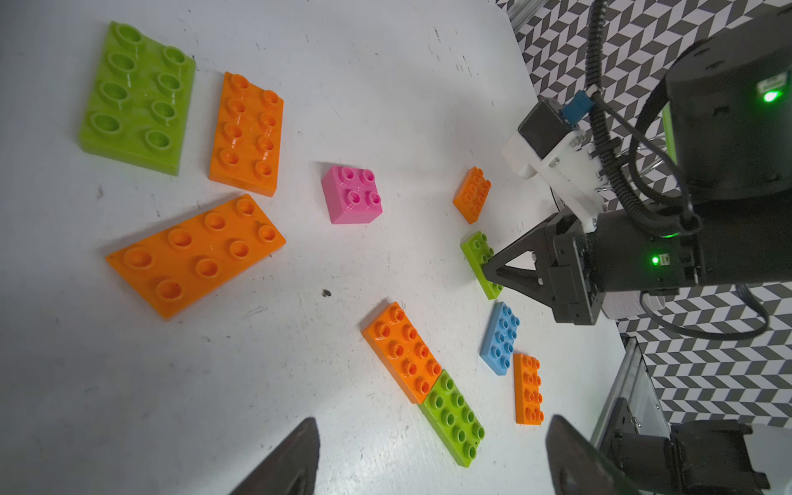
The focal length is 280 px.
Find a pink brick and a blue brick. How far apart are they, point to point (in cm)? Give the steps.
Pink brick: at (353, 200), depth ≈ 18.7 cm
Blue brick: at (496, 353), depth ≈ 25.9 cm
Offset in the image plane ≈ 16.4 cm
Depth offset = 25.9 - 18.7 = 7.2 cm
Total distance = √(offset in the image plane² + depth offset²) = √(16.4² + 7.2²) = 17.9 cm
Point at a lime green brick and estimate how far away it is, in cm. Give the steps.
Pixel: (138, 100)
Edges: (126, 162), (157, 42)
Size in pixels = √((157 - 126)² + (162 - 42)²) = 124 px
Actual size ≈ 6.3 cm
Distance from the camera = focal length × actual size / size in pixels = 280 × 6.3 / 124 = 14.2 cm
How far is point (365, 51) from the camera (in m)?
0.26
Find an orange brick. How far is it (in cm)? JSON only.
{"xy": [182, 262], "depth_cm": 12.7}
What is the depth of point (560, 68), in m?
0.60
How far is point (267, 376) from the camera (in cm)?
14.6
